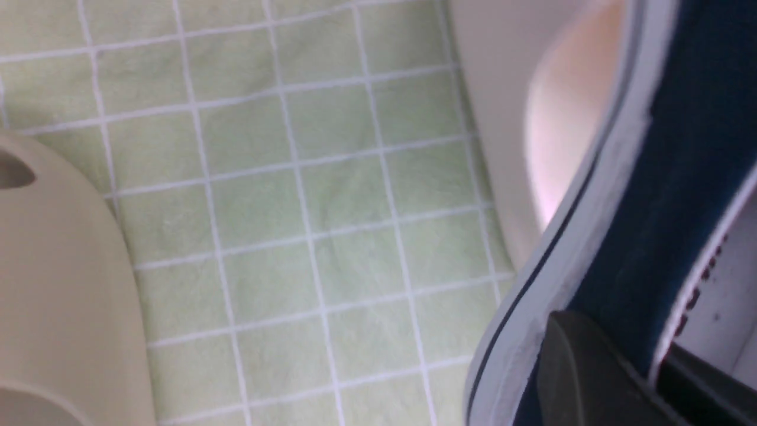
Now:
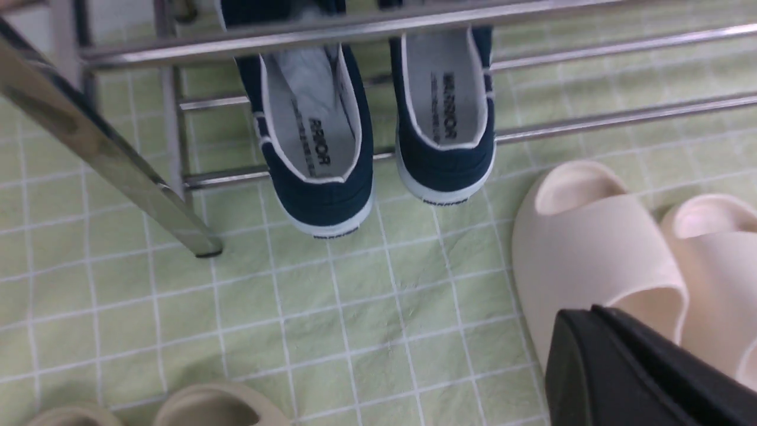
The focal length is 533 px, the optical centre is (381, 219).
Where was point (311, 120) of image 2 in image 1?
out of view
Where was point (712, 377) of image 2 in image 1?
on the gripper
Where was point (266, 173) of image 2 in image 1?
out of view
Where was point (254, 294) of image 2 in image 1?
[49, 11]
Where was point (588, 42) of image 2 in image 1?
out of view
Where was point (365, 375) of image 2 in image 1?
[218, 137]
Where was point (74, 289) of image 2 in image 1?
out of view
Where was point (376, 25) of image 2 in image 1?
out of view
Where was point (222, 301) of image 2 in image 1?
[1, 19]
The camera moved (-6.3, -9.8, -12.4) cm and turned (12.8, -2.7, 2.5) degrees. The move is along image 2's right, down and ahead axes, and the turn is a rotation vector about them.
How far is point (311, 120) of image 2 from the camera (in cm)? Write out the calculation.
In image 1: out of view, so can't triangulate
Depth ~ 36.5 cm
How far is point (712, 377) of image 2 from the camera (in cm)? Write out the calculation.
In image 1: it moves with the camera, so can't triangulate
Depth ~ 8.8 cm
